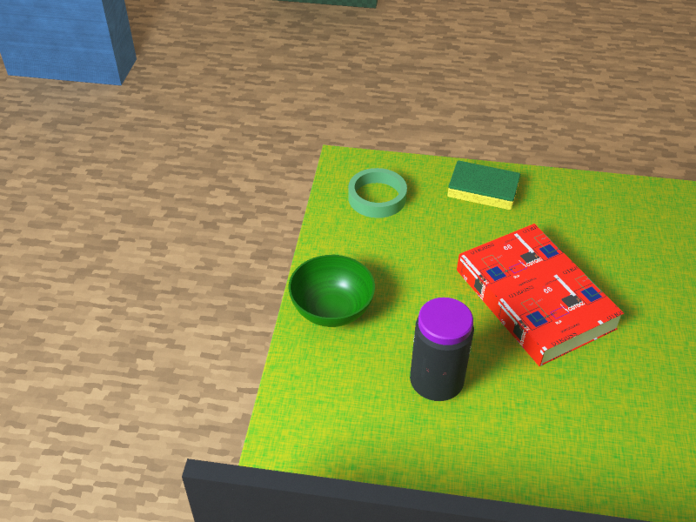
1. What is the depth value of the book at (538, 293)?
Options: 0.58 meters | 2.33 meters | 0.29 meters | 1.16 meters
1.16 meters
2. Depth of the sponge at (484, 184) from the viewer?
Options: 5.58 meters | 1.34 meters | 2.73 meters | 0.65 meters
1.34 meters
3. What's the camera's distance to the jar at (441, 349)?
Options: 0.55 meters | 0.99 meters
0.99 meters
4. depth of the bowl at (331, 290)
Options: 2.19 meters | 0.66 meters | 1.20 meters
1.20 meters
5. What distance separates the spot at pixel (286, 75) from the camera?
Options: 5.71 meters | 3.03 meters
3.03 meters
